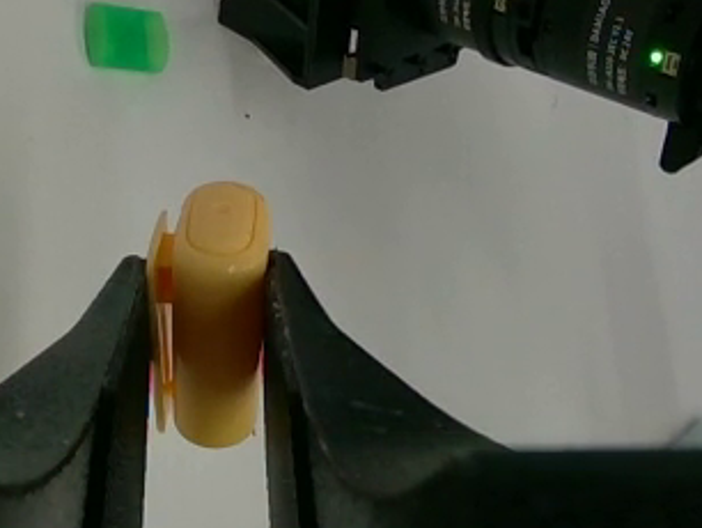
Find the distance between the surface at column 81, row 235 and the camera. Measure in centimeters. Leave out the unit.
32.7
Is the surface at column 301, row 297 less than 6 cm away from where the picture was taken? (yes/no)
No.
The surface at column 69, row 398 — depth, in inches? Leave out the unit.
3.4
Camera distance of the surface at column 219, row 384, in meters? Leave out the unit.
0.093
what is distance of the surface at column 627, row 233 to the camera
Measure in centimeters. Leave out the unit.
66.0
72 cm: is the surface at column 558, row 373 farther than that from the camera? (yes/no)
No.
